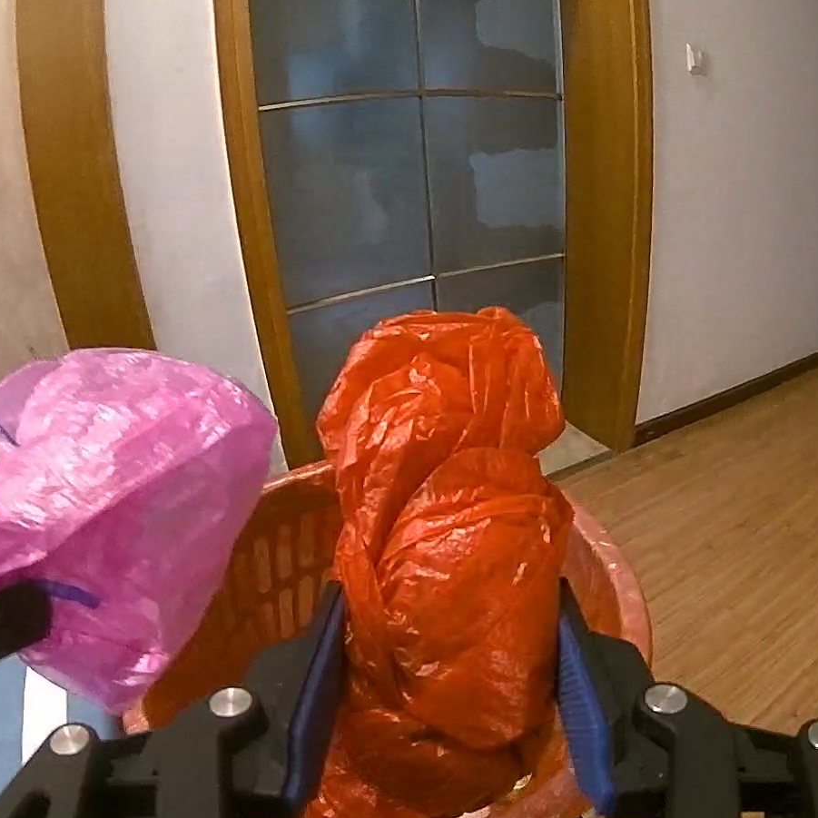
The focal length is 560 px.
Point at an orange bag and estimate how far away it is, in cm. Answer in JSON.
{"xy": [439, 414], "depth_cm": 11.3}
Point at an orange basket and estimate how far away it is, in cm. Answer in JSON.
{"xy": [282, 554], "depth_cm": 37.8}
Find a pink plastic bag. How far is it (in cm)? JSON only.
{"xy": [106, 479], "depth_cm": 13.7}
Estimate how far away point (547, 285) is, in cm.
163.4
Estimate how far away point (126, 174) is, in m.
0.743
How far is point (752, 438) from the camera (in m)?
1.740
